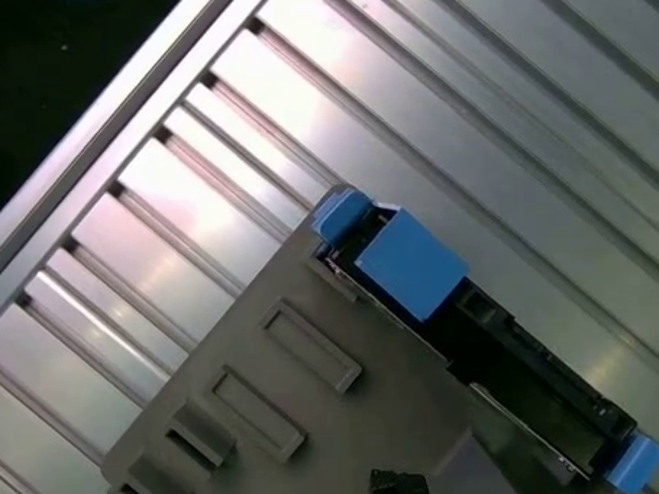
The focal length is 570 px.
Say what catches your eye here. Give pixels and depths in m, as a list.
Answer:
- fixture plate (261, 396): 0.307 m
- disk (478, 322): 0.162 m

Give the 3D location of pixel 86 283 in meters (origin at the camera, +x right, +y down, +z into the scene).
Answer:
(-0.134, 0.020, 0.322)

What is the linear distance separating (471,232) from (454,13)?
12.3 cm

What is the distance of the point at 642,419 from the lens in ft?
1.02

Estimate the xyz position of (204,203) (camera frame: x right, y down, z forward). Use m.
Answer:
(-0.068, -0.024, 0.321)

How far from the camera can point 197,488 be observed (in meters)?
0.31

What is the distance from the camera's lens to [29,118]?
116.0cm

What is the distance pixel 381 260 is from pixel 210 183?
0.613ft

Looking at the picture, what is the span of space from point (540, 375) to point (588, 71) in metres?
0.22

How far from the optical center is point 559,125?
316mm

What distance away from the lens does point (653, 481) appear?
0.31 meters

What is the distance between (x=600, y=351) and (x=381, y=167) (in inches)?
6.31

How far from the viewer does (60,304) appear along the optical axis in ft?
1.06

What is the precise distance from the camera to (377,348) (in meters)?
0.31

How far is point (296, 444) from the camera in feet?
0.97
